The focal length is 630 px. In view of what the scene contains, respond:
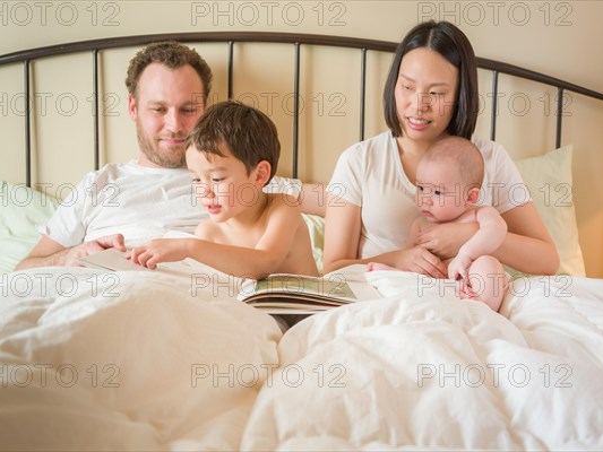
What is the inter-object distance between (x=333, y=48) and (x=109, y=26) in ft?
2.48

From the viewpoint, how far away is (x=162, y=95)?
181cm

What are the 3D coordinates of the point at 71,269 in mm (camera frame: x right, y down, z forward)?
(-403, 76, 1101)

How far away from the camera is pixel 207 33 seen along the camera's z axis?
205 centimetres

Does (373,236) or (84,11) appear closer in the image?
(373,236)

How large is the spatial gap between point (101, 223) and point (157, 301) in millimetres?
1008

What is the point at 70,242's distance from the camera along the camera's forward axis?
1803mm

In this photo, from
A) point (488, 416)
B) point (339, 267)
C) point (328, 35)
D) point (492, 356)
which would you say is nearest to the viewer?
point (488, 416)

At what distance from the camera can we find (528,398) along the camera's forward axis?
709 millimetres

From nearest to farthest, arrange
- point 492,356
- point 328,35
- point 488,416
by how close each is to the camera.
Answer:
point 488,416 → point 492,356 → point 328,35

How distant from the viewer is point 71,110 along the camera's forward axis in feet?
6.99

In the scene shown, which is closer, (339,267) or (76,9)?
(339,267)

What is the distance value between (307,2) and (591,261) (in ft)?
4.45

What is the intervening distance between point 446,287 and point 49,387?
81 cm

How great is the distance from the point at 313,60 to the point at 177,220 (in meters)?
0.78

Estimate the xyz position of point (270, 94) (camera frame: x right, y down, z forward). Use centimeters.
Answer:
(-10, -45, 212)

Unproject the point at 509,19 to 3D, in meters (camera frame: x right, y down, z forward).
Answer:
(0.71, -0.70, 2.14)

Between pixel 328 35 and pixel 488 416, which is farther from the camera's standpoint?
pixel 328 35

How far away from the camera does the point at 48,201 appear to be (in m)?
2.04

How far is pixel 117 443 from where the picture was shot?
2.03 ft

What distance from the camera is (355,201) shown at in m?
1.61

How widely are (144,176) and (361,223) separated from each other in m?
0.65

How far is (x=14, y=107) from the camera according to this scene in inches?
83.9
